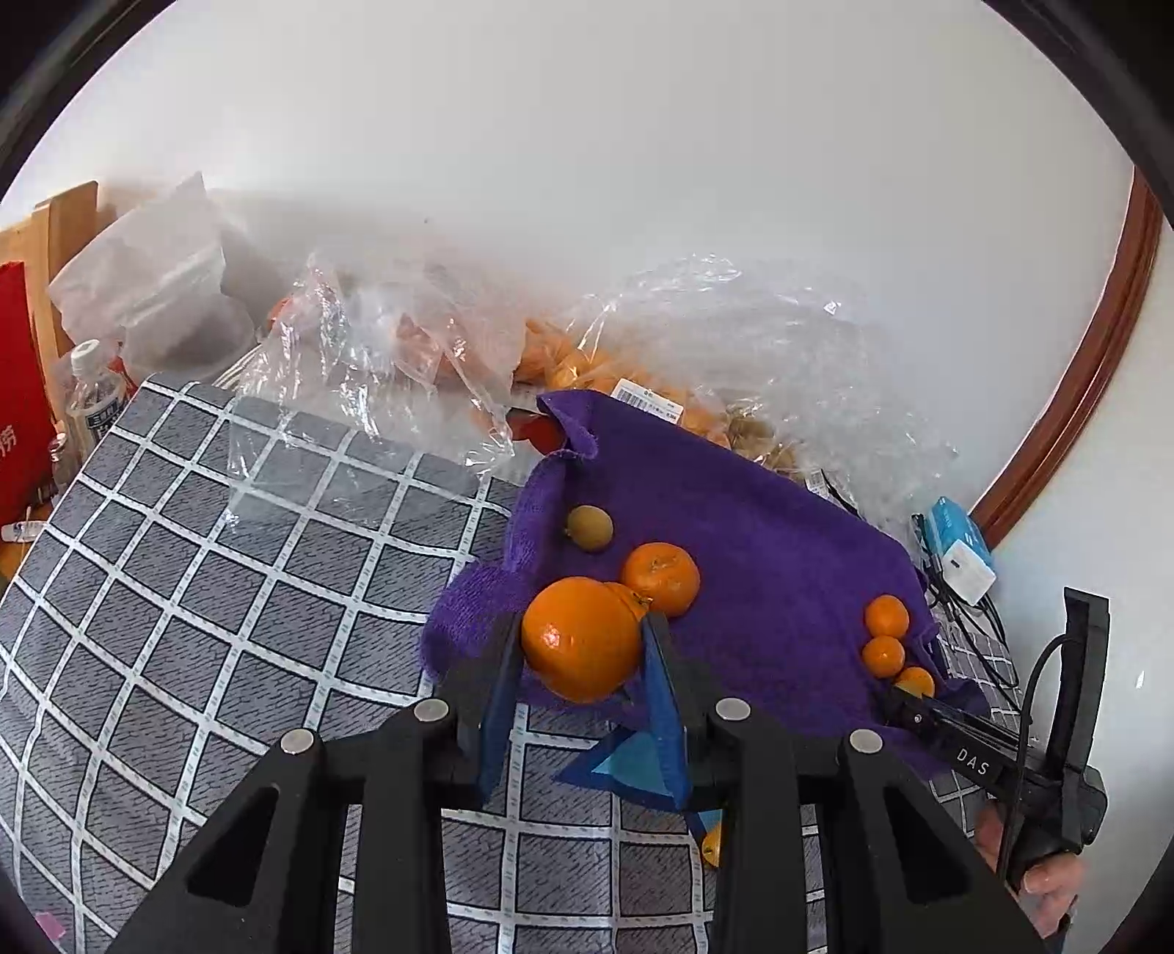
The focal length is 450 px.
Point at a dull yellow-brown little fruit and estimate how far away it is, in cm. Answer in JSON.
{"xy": [589, 527], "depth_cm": 23.9}
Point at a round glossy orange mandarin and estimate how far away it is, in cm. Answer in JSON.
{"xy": [582, 637], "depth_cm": 10.2}
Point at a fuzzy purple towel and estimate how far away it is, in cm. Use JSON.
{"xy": [742, 536], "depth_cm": 31.2}
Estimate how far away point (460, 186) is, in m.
0.325
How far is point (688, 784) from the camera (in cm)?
6.4
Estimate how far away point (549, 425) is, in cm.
32.6
